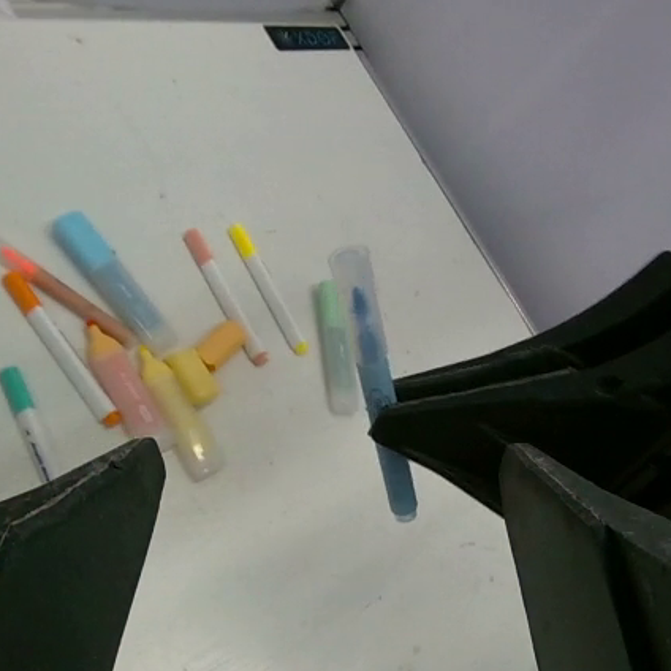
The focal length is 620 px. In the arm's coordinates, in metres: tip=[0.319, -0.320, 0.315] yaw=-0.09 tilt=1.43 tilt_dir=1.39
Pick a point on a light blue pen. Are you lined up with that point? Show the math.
Light blue pen: at (399, 473)
Spot straight below the gripper: (89, 619)
Gap right in the picture ~ 0.063 m
Gap up in the picture ~ 0.029 m
Picture right, in the arm's axes = (cos(yaw), sin(yaw)) = (cos(-0.09), sin(-0.09)) = (0.996, -0.090)
Picture up, in the arm's axes = (-sin(yaw), cos(yaw)) = (0.090, 0.996)
Move = gap right * picture right + gap up * picture up = 0.063 * (0.996, -0.090) + 0.029 * (0.090, 0.996) = (0.065, 0.023) m
Goal = tip + move = (0.319, -0.320) + (0.065, 0.023) = (0.384, -0.297) m
Length of the move = sqrt(0.065**2 + 0.023**2) = 0.069 m
Lined up (within 0.02 m)? 0.069 >= 0.02, so no
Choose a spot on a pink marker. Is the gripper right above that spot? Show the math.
Pink marker: at (111, 364)
Spot straight below the gripper: (89, 619)
Gap right in the picture ~ -0.022 m, after correcting for the viewing angle (in raw pixels, the point is right of the landing spot)
Gap up in the picture ~ 0.159 m
Picture right, in the arm's axes = (cos(yaw), sin(yaw)) = (cos(-0.09), sin(-0.09)) = (0.996, -0.090)
Picture up, in the arm's axes = (-sin(yaw), cos(yaw)) = (0.090, 0.996)
Move = gap right * picture right + gap up * picture up = -0.022 * (0.996, -0.090) + 0.159 * (0.090, 0.996) = (-0.008, 0.160) m
Goal = tip + move = (0.319, -0.320) + (-0.008, 0.160) = (0.311, -0.160) m
Length of the move = sqrt((-0.008)**2 + 0.160**2) = 0.160 m
Lined up (within 0.02 m)? 0.160 >= 0.02, so no
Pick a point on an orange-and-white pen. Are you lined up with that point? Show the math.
Orange-and-white pen: at (16, 285)
Spot straight below the gripper: (89, 619)
Gap right in the picture ~ -0.091 m
Gap up in the picture ~ 0.200 m
Picture right, in the arm's axes = (cos(yaw), sin(yaw)) = (cos(-0.09), sin(-0.09)) = (0.996, -0.090)
Picture up, in the arm's axes = (-sin(yaw), cos(yaw)) = (0.090, 0.996)
Move = gap right * picture right + gap up * picture up = -0.091 * (0.996, -0.090) + 0.200 * (0.090, 0.996) = (-0.073, 0.207) m
Goal = tip + move = (0.319, -0.320) + (-0.073, 0.207) = (0.246, -0.113) m
Length of the move = sqrt((-0.073)**2 + 0.207**2) = 0.219 m
Lined up (within 0.02 m)? 0.219 >= 0.02, so no
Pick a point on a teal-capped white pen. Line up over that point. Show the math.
Teal-capped white pen: at (11, 380)
Spot straight below the gripper: (89, 619)
Gap right in the picture ~ -0.077 m
Gap up in the picture ~ 0.134 m
Picture right, in the arm's axes = (cos(yaw), sin(yaw)) = (cos(-0.09), sin(-0.09)) = (0.996, -0.090)
Picture up, in the arm's axes = (-sin(yaw), cos(yaw)) = (0.090, 0.996)
Move = gap right * picture right + gap up * picture up = -0.077 * (0.996, -0.090) + 0.134 * (0.090, 0.996) = (-0.065, 0.140) m
Goal = tip + move = (0.319, -0.320) + (-0.065, 0.140) = (0.254, -0.180) m
Length of the move = sqrt((-0.065)**2 + 0.140**2) = 0.154 m
Lined up to begin with (within 0.02 m)? 0.154 >= 0.02, so no
